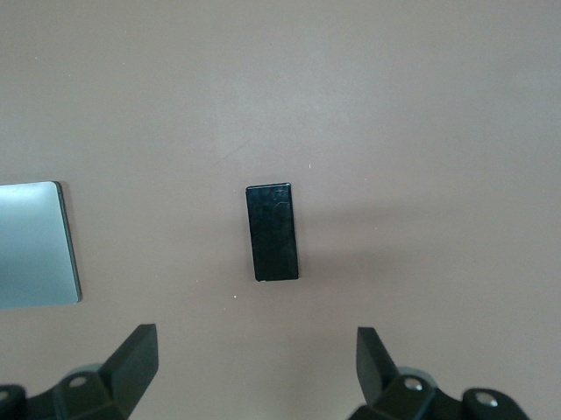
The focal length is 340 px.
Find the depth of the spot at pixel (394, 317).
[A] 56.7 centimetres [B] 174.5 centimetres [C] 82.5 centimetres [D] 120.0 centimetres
[A]
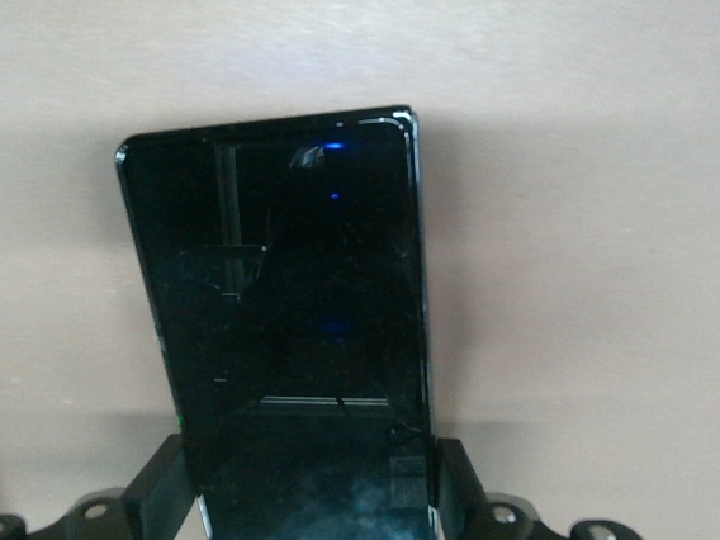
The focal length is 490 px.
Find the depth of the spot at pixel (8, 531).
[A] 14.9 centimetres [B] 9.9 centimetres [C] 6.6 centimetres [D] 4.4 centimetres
[B]
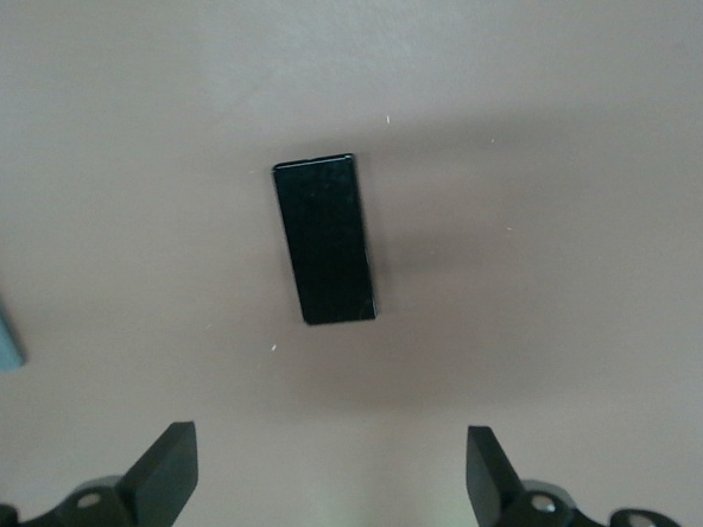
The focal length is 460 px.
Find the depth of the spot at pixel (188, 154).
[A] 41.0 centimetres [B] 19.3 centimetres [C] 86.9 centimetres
[A]
